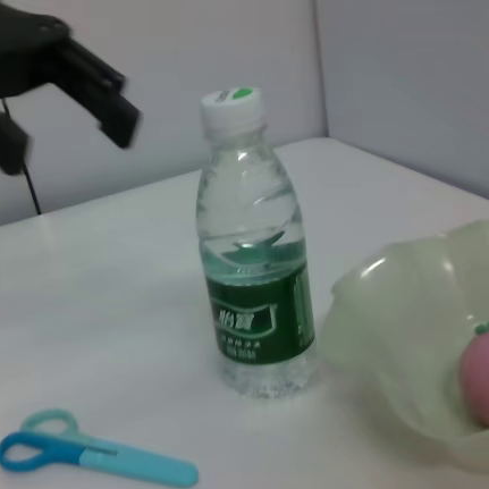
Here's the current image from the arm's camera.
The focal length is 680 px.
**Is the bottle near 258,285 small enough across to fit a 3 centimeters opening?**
No.

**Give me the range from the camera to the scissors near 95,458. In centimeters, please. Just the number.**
37.7

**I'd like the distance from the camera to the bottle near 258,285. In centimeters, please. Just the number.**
36.8

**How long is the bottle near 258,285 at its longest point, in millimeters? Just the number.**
176

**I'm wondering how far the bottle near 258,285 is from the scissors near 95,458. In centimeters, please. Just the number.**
13.0

